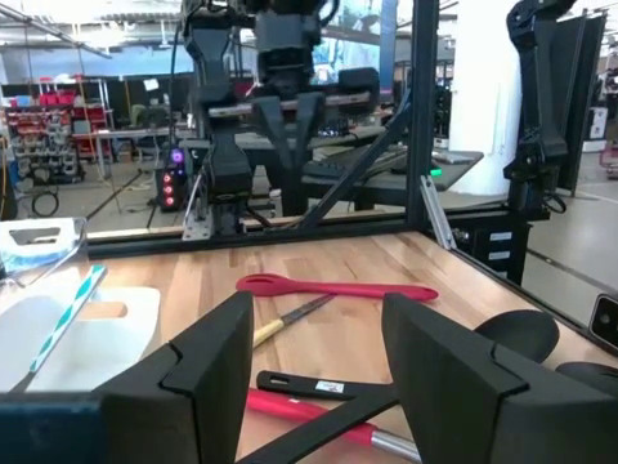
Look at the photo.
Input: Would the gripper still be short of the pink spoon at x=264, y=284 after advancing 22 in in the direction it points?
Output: no
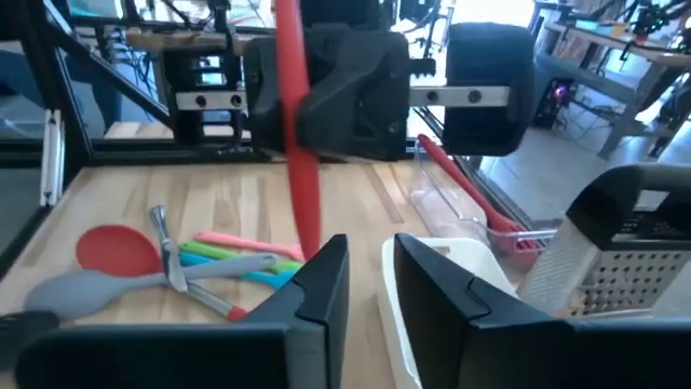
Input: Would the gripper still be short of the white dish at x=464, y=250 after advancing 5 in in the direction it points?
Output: yes
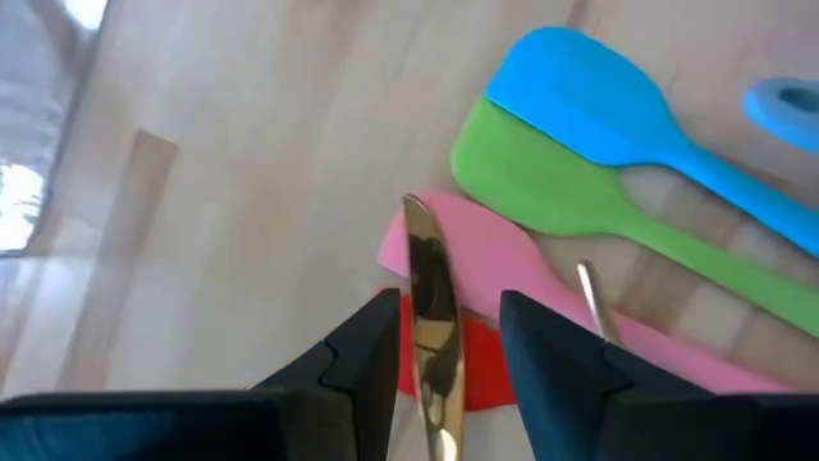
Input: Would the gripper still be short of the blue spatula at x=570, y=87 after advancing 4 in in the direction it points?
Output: no
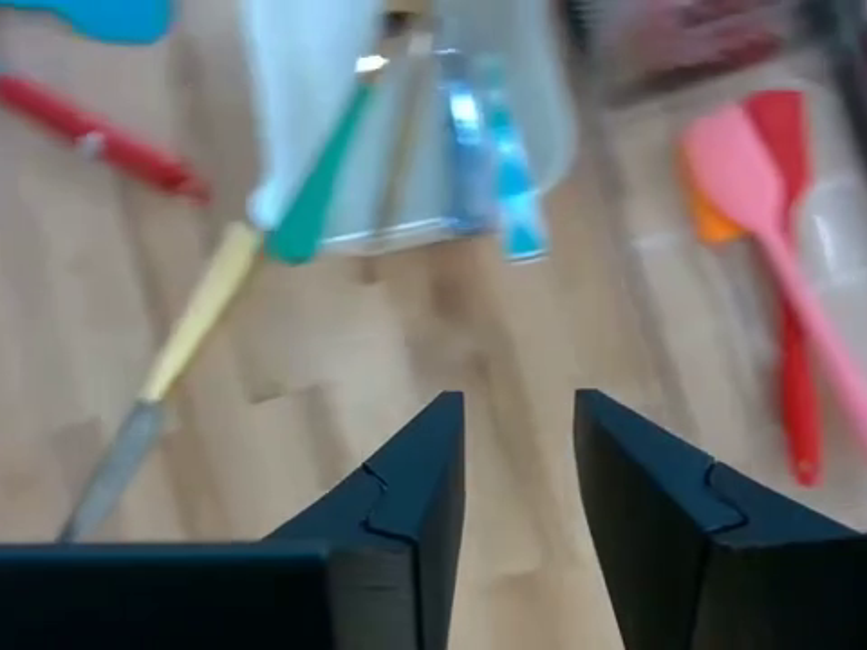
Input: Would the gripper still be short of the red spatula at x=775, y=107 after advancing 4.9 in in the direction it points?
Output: yes
